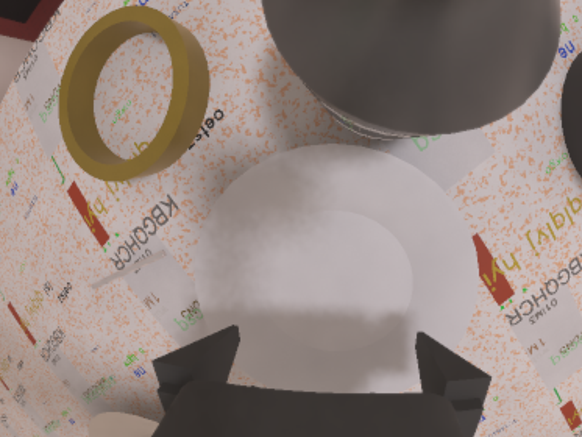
- depth reading for the plate at [336, 269]: 16.9 centimeters
- the bottle at [415, 22]/point [136, 49] farther from lens: Point [136, 49]
- farther from viewpoint point [386, 301] vs point [117, 384]: Point [117, 384]
- point [106, 414] camera depth: 21.6 centimeters
- which nearer point [400, 195] vs point [13, 159]: Point [400, 195]
- lens-to-point [22, 277] distance: 23.1 centimeters
